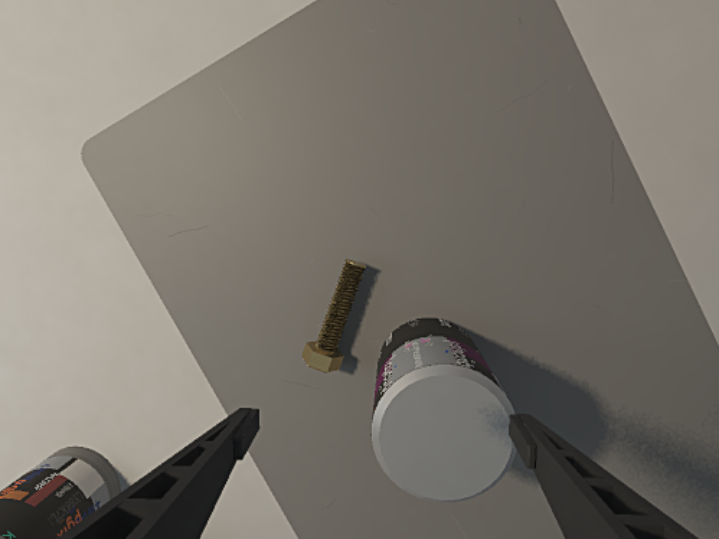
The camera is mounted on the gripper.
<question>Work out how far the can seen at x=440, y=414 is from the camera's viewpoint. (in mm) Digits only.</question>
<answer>230</answer>
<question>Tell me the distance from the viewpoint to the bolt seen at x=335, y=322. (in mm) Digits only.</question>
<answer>322</answer>
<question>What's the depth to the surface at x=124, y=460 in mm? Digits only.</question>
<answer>368</answer>
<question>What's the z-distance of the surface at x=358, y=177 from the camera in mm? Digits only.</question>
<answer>326</answer>
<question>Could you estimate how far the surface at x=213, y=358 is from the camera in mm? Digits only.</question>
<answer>351</answer>
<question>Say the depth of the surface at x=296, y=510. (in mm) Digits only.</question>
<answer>362</answer>
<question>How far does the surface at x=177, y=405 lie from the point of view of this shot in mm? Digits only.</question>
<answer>359</answer>
